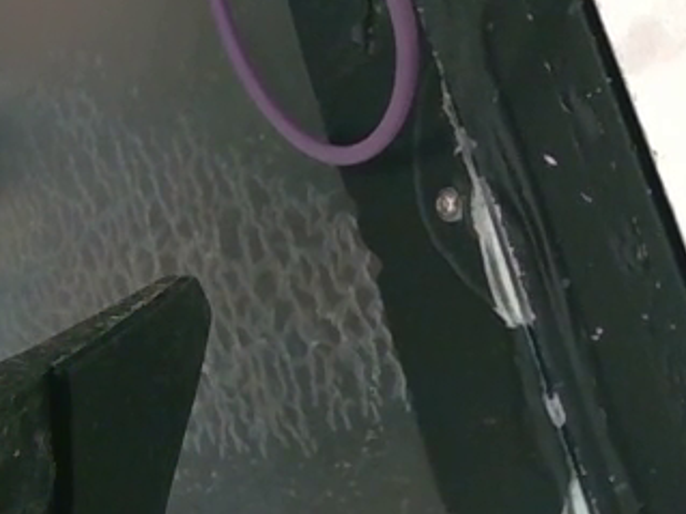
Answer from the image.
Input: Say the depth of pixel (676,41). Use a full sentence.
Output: The estimated depth of pixel (676,41) from the camera is 27.2 cm.
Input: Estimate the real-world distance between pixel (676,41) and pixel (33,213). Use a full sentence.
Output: A straight line from pixel (676,41) to pixel (33,213) would be 38.9 cm long.
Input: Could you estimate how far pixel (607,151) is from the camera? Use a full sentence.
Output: The z-distance from the camera to pixel (607,151) is 29.4 cm.
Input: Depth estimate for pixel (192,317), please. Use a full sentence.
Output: The picture puts pixel (192,317) at a depth of 15.1 cm.
